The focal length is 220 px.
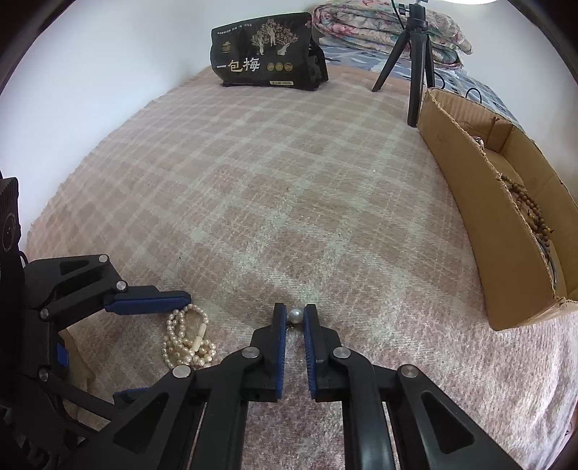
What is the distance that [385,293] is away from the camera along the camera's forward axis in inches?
4.89

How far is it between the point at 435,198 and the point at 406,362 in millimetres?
136

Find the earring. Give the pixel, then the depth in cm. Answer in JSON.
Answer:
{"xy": [296, 315], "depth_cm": 12.2}

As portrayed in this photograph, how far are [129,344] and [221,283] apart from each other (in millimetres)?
87

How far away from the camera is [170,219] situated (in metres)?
0.17

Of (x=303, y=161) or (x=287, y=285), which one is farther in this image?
(x=303, y=161)

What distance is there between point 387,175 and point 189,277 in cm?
18.0

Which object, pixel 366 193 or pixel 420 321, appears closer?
pixel 420 321

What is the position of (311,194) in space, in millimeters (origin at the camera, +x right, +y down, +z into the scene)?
(17, -44, 169)

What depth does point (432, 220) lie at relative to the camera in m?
0.15

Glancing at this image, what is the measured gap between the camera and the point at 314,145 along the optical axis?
0.20 m

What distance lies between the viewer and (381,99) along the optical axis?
0.27 metres

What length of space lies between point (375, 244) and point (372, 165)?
0.09 metres

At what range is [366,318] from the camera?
0.388 ft

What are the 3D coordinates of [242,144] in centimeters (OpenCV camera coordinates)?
(-5.2, -11.6, 21.8)

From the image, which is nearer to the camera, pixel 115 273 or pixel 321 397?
pixel 321 397

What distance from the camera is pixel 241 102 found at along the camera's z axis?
0.29 meters

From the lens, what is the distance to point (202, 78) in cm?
43.8
